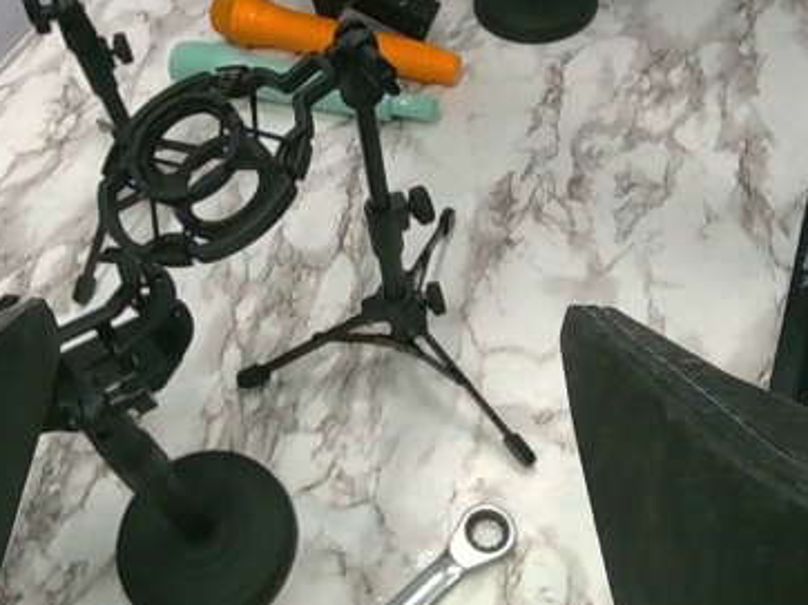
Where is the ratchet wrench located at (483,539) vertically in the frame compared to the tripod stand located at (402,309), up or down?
down
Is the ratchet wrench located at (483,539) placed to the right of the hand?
yes
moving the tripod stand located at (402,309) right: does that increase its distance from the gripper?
yes
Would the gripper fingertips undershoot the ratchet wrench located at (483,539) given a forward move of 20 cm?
no
